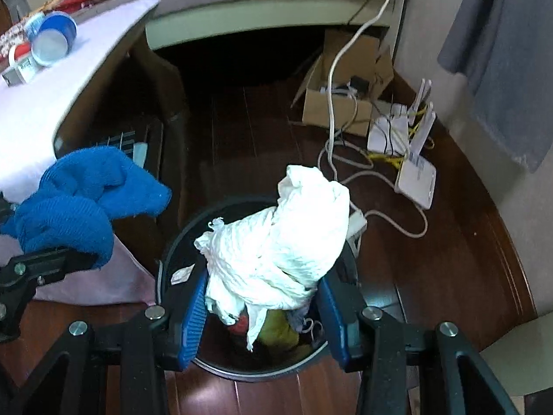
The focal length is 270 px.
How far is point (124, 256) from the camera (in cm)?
32.1
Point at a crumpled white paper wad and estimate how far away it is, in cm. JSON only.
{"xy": [279, 239], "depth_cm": 9.2}
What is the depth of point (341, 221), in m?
0.098
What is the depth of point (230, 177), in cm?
70.1
